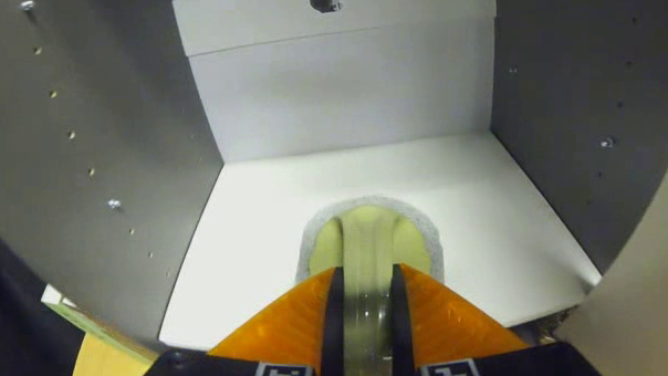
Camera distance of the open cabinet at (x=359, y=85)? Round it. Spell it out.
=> Thirty-seven centimetres
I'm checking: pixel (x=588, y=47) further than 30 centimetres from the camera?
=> No
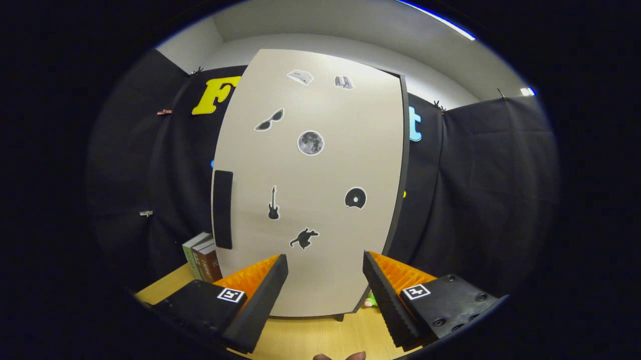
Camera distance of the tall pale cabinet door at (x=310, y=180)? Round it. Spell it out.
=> Twenty-nine centimetres
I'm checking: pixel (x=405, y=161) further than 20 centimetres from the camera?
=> Yes
